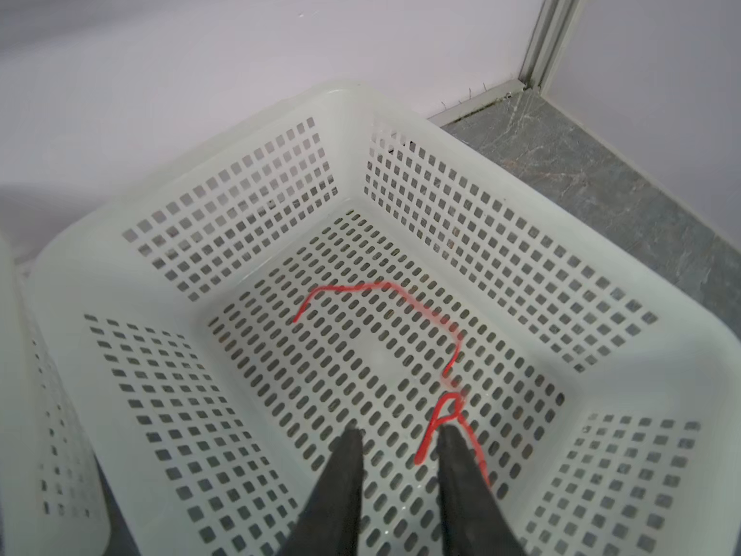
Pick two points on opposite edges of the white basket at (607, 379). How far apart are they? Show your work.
Actual span ≈ 37.4 cm
Edge pixels: (39, 318), (717, 320)
Apparent span = √((717 - 39)² + (320 - 318)²) = 678 px
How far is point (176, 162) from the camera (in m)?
0.23
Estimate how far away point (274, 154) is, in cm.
27.2
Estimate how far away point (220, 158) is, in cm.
24.3
